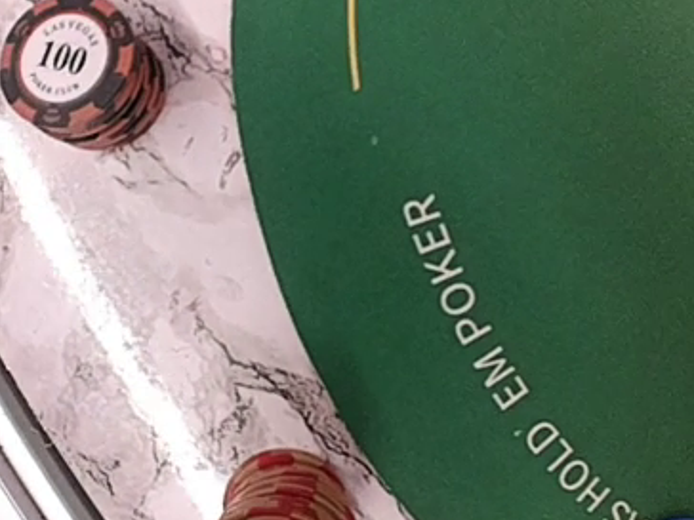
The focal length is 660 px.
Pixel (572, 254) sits 20.1 cm from the camera.
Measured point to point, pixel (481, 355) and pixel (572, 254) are 4.3 cm apart.
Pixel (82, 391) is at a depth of 19.6 cm.
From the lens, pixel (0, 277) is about 19.5 cm away.
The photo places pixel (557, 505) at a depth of 19.9 cm.
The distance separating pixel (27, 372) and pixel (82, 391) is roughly 2.1 cm.
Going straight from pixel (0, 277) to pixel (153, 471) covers 8.2 cm.
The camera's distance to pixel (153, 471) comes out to 19.6 cm.
